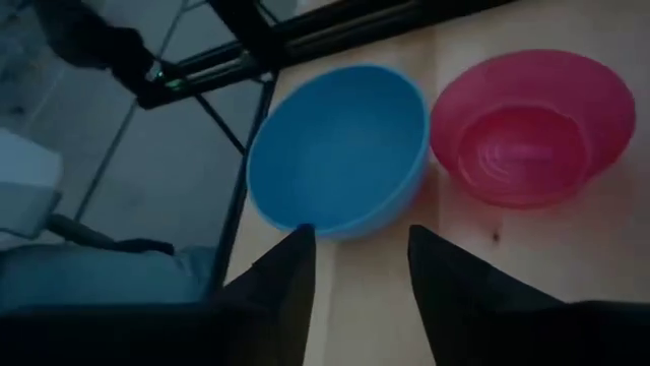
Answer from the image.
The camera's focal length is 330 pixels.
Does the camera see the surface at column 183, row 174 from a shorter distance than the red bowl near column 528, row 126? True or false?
false

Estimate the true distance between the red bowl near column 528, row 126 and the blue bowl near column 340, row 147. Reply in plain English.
A straight line from the red bowl near column 528, row 126 to the blue bowl near column 340, row 147 would be 159mm long.

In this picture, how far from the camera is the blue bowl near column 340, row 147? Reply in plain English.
The range from the camera to the blue bowl near column 340, row 147 is 319mm.

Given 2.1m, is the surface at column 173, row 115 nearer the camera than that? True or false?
true

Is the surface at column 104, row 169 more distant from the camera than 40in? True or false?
true

